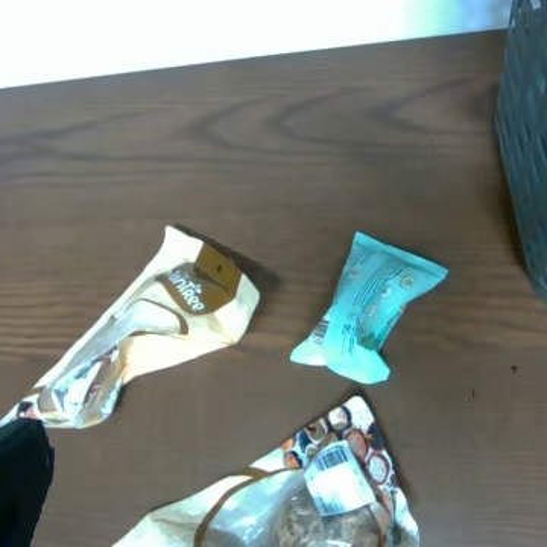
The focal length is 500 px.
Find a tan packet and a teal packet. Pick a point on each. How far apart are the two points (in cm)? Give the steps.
Tan packet: at (180, 313), depth ≈ 39.0 cm
Teal packet: at (389, 275), depth ≈ 39.1 cm
Offset in the image plane ≈ 16.8 cm
Depth offset = 39.1 − 39.0 = 0.1 cm
Straight-line distance = √(offset in the image plane² + depth offset²) = √(16.8² + 0.1²) = 16.8 cm
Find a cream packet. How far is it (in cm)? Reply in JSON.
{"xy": [315, 496], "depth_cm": 34.1}
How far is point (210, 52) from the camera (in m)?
0.563
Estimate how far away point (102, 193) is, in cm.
51.7
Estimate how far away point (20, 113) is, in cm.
58.7
